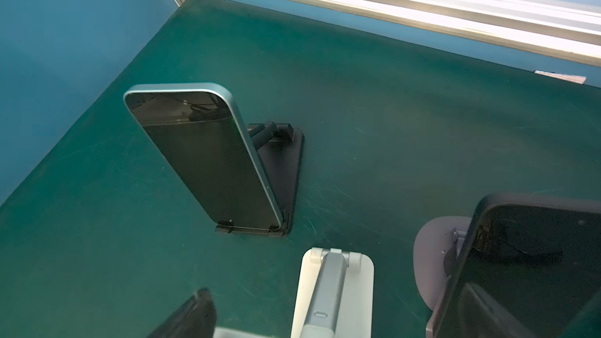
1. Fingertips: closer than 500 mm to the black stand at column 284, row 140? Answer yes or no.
Yes
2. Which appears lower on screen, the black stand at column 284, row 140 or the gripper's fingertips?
The gripper's fingertips
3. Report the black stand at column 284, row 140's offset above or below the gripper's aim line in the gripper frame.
37 mm down
